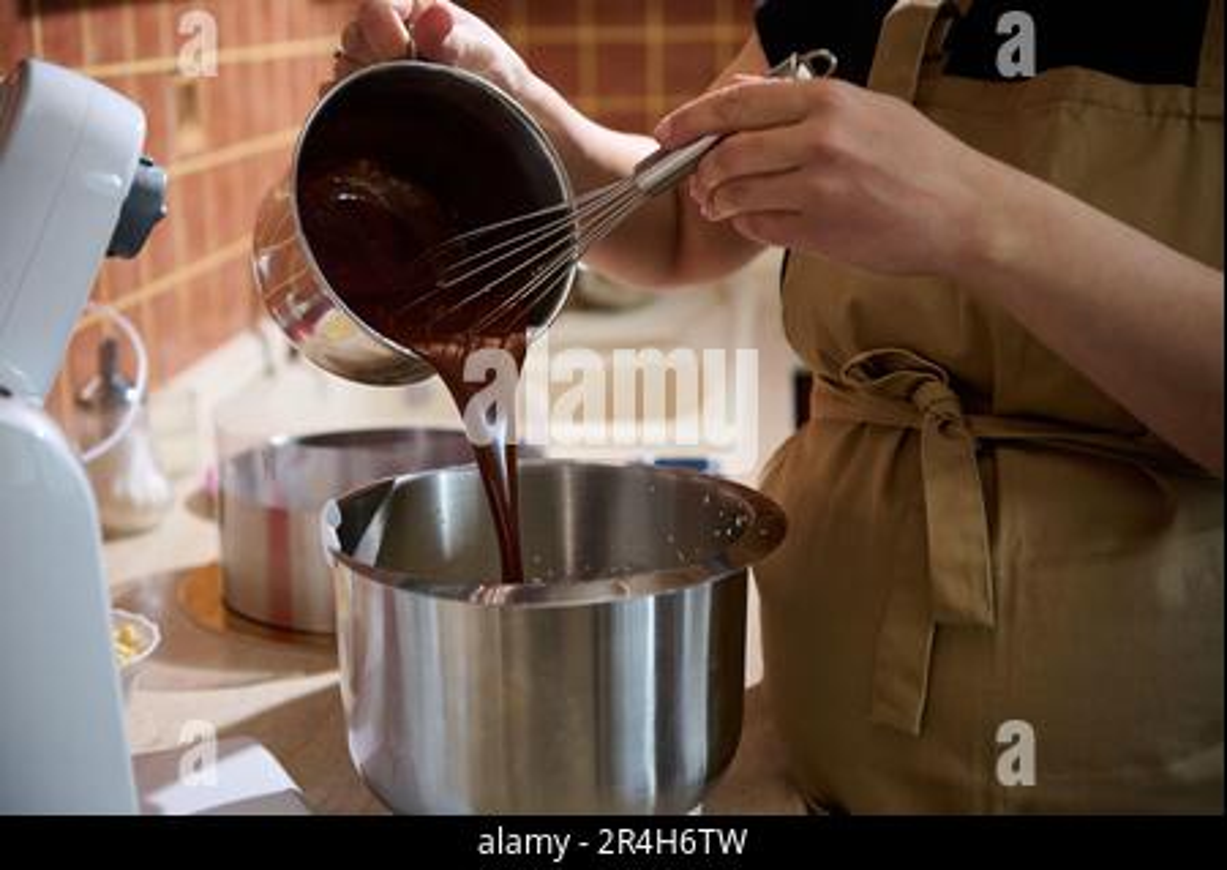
[request] Can you tell how far the stainless steel mixing bowl located at (549, 642) is from the camera, in centimeters? No need to be exact. Number only.
[reply] 108
[request] Estimate how far from the lens the wire whisk located at (557, 230) is. [centimeters] No need to be exact. Number only.
[reply] 126
[request] depth check: point (42, 699) beyond point (279, 565)? (yes/no)
[reply] No
[request] Which of point (508, 200) and point (901, 148) is at the front, depth-wise?
[reply] point (901, 148)
